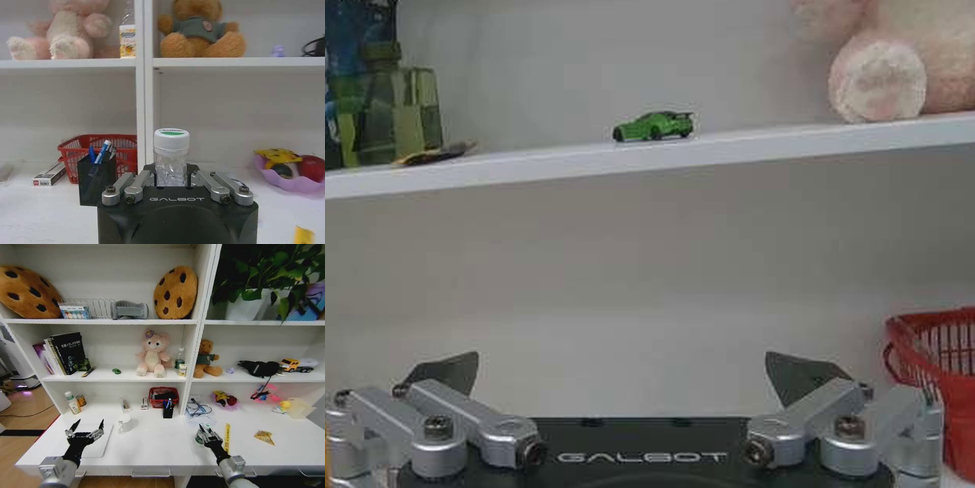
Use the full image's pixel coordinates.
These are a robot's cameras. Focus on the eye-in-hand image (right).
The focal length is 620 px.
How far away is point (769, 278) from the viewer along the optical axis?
0.727m

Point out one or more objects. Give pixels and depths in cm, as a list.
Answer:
- green toy car (652,124): 52.9 cm

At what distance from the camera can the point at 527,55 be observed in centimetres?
67.0

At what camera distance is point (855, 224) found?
2.347 ft

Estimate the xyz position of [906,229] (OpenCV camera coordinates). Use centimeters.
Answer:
(28.6, -1.7, 71.7)

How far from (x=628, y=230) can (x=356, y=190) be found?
32.4 centimetres

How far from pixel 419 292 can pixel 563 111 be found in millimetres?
279

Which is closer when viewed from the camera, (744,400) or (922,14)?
(922,14)

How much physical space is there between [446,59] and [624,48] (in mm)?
202

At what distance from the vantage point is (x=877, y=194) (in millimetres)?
708

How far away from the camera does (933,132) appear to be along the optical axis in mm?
461

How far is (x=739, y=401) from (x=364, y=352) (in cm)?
46.6

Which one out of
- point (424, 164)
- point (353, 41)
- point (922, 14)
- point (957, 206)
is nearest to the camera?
point (424, 164)

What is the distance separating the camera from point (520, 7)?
0.659m

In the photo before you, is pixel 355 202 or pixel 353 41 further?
pixel 355 202

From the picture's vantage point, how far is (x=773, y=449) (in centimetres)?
13.4

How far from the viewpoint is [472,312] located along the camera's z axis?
733mm

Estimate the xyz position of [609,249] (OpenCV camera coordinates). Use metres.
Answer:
(-0.049, 0.006, 0.719)
